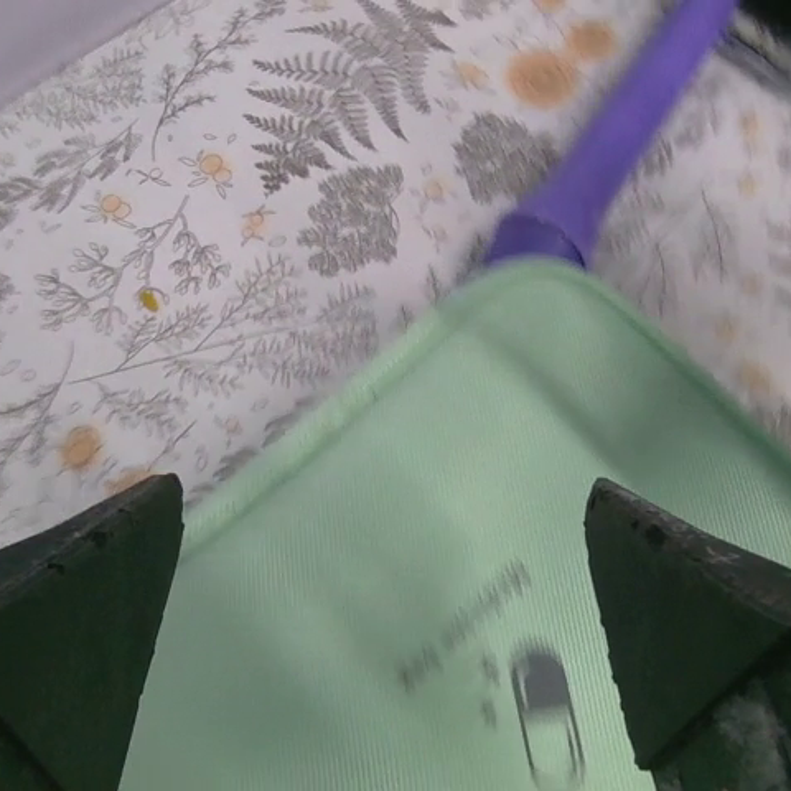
What's the lateral misalignment of the purple toy microphone located at (551, 226) relative to the jaws? Say it as you would aloud. Eight centimetres right.
Is the purple toy microphone located at (551, 226) still farther away than 30 centimetres along the line the tool tip is pointing? (yes/no) No.
